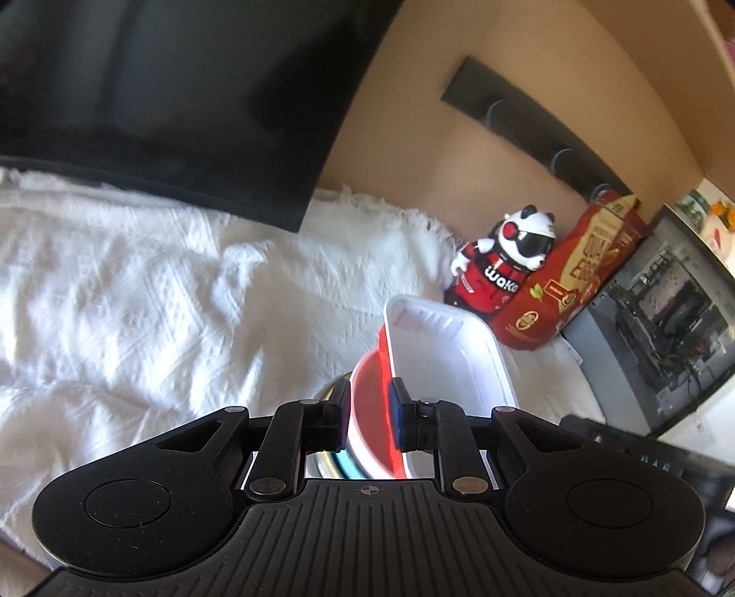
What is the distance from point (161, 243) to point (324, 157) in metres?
0.22

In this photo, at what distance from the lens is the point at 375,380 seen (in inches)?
10.65

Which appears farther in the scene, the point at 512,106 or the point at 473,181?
the point at 473,181

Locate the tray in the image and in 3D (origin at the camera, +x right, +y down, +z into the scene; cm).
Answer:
(440, 367), at (6.3, 5.6, 28.9)

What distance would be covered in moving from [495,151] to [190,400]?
22.07 inches

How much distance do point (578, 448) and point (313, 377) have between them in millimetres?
347

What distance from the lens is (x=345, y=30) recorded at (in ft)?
0.91

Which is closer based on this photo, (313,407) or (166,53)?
(313,407)

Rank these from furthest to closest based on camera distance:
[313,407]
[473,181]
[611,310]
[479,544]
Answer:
1. [611,310]
2. [473,181]
3. [313,407]
4. [479,544]

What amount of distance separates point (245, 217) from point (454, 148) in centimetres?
34.1

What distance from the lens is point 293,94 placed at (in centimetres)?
31.6

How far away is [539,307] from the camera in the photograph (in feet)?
1.83

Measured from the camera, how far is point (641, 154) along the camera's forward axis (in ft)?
1.61

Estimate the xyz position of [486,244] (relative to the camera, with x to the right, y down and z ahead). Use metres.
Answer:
(0.192, -0.094, 0.530)

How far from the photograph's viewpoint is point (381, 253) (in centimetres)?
54.2

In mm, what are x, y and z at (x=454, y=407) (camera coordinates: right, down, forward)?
(26, 31, 98)

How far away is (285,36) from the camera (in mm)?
270

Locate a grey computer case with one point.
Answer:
(665,331)

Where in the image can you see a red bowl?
[367, 404]

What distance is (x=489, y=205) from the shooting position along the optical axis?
22.95 inches
